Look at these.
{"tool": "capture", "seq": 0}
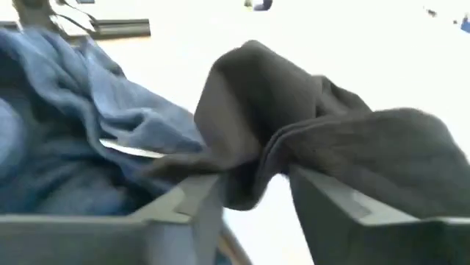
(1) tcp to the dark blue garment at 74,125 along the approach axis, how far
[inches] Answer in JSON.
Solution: {"estimate_in": 0.8}
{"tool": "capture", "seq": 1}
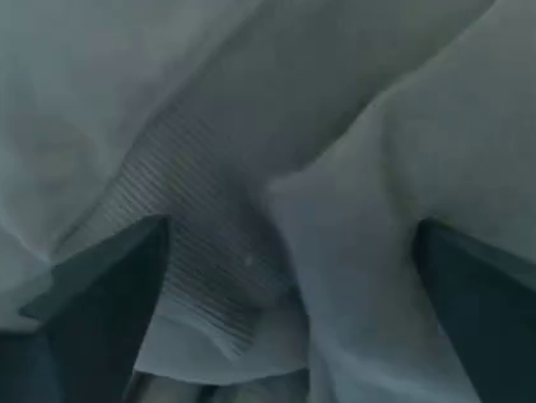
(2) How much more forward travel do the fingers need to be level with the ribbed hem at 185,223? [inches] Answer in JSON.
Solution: {"estimate_in": 0.2}
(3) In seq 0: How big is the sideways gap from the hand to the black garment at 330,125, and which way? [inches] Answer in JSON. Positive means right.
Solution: {"right_in": 1.0}
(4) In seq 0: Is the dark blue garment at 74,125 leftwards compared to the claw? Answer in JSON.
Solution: {"estimate": true}
